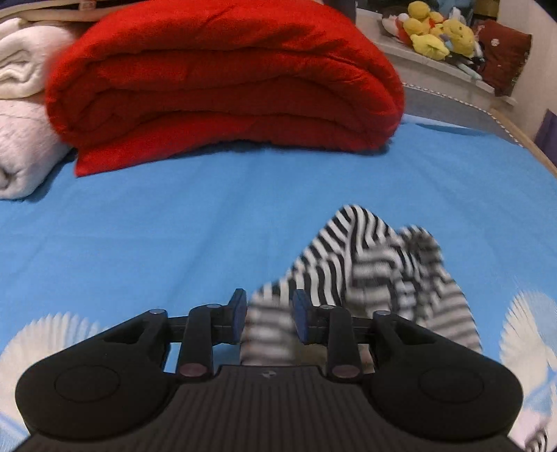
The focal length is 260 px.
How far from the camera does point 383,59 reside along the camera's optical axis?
28.2cm

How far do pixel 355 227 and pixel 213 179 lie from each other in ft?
0.634

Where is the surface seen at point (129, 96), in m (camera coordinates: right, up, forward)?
(-0.186, 0.177, 0.267)

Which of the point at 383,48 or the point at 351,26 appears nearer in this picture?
the point at 351,26

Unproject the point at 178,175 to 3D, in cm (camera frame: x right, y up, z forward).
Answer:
(-13.0, 8.0, 34.1)

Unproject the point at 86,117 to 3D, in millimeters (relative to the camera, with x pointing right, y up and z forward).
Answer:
(-266, 164, 273)

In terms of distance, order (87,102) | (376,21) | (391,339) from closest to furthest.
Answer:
(391,339)
(87,102)
(376,21)

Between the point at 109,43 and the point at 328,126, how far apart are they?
32.1 centimetres

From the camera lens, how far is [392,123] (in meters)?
0.351

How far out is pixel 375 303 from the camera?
186mm

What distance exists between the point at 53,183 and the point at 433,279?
567 mm

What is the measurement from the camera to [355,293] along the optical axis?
200 mm

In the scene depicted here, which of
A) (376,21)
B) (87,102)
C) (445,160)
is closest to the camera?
(87,102)

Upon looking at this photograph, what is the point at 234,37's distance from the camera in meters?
0.222

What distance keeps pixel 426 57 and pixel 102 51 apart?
95.9 centimetres

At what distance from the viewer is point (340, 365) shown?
62 millimetres

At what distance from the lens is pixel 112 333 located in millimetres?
71

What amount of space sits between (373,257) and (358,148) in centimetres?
25.3

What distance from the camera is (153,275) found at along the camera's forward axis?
242 millimetres

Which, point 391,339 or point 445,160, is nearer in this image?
point 391,339

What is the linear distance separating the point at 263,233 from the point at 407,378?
24.0cm

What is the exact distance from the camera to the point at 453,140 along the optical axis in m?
0.487
